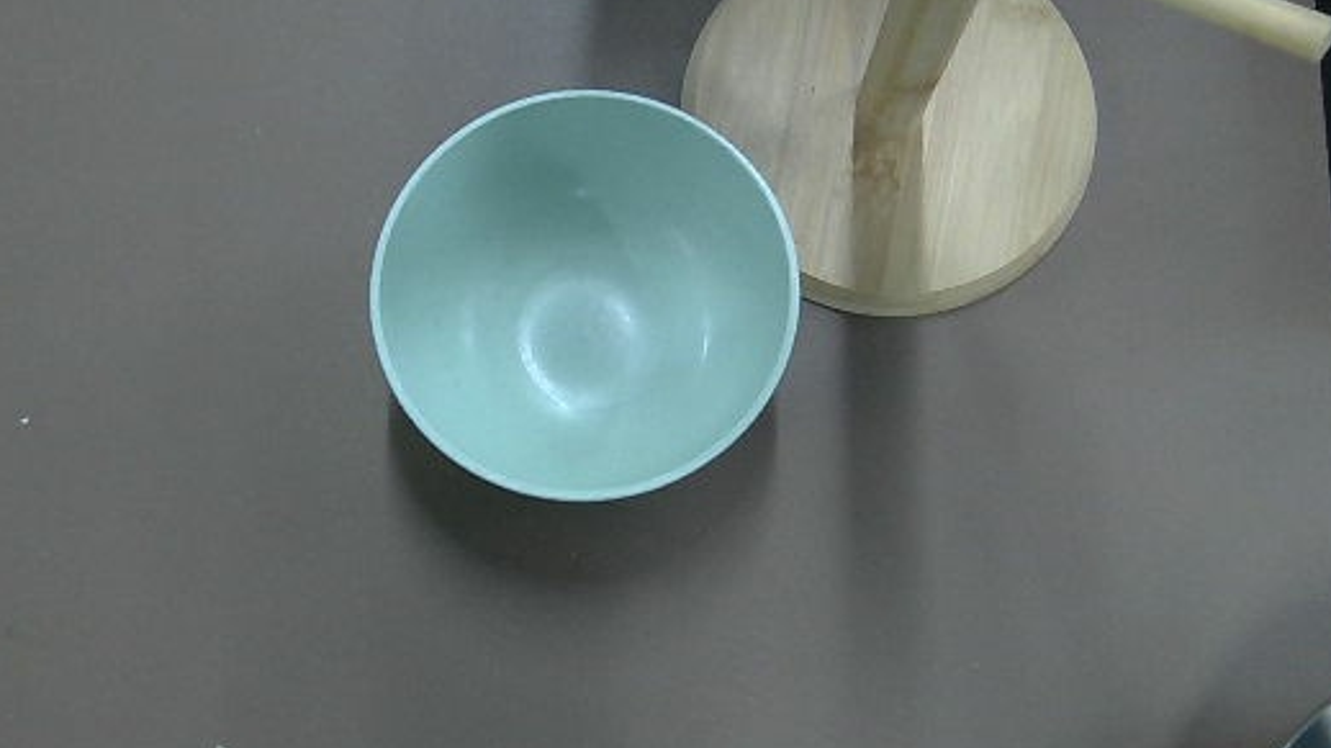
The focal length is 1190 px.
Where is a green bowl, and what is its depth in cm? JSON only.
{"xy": [587, 291], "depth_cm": 41.9}
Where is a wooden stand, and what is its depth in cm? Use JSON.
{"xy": [905, 91], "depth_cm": 39.0}
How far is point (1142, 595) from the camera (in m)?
0.401
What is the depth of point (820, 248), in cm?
42.1
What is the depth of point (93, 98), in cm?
45.2
